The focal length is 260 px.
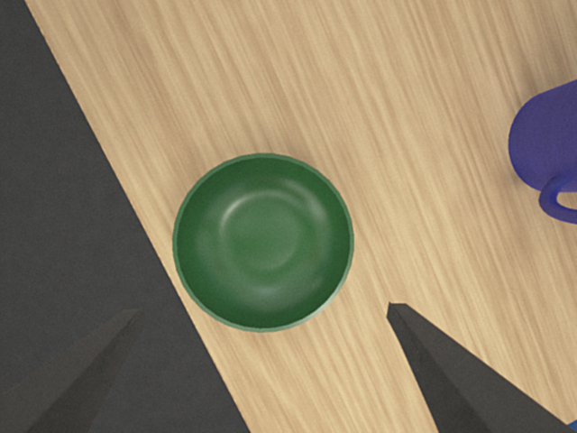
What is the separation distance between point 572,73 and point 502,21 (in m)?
0.076

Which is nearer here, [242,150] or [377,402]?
[242,150]

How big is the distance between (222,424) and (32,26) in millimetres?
1663

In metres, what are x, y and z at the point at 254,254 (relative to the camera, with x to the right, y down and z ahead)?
(-0.027, 0.030, 0.201)

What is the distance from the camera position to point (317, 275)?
197mm

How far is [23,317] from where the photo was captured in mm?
966

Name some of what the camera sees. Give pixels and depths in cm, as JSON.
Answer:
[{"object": "bowl", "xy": [262, 243], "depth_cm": 20.1}]

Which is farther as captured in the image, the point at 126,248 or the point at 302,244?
the point at 126,248

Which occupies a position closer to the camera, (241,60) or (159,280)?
(241,60)

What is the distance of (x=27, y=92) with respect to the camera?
2.994 feet

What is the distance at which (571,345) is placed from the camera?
23.5 centimetres

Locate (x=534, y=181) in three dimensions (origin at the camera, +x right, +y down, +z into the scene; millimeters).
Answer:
(203, -29, 211)

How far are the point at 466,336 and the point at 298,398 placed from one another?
0.157m

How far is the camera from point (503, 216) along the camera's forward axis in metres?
0.220

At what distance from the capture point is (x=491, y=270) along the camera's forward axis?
223mm

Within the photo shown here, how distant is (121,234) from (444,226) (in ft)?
3.550

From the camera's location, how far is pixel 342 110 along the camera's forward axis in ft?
0.664

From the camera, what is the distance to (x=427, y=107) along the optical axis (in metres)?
0.208
